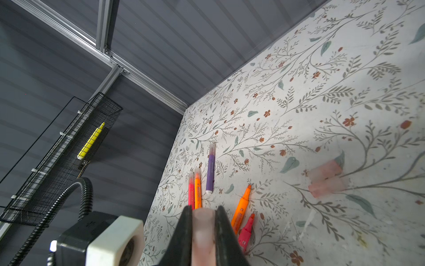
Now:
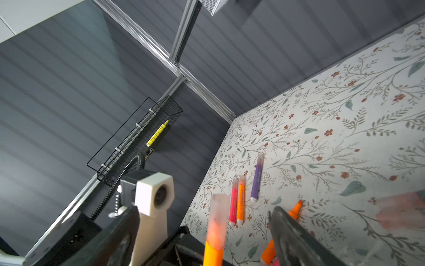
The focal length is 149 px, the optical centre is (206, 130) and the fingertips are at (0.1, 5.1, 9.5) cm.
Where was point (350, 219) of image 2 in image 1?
[290, 194]
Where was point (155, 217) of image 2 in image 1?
out of view
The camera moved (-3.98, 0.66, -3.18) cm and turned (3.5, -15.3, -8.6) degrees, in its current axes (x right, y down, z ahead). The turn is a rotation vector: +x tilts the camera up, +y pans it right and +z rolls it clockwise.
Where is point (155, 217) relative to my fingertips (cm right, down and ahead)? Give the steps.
Same point in image 1: out of view, so can't triangulate
Depth: about 14.9 cm
Right of the camera: about -5.0 cm
Down from the camera: about 8.1 cm
Offset = (right, down, depth) - fingertips = (-5.0, 8.1, 14.9) - (0.1, 5.1, 9.5) = (-5.1, 3.0, 5.4) cm
Would the fingertips close on that exact spot? no
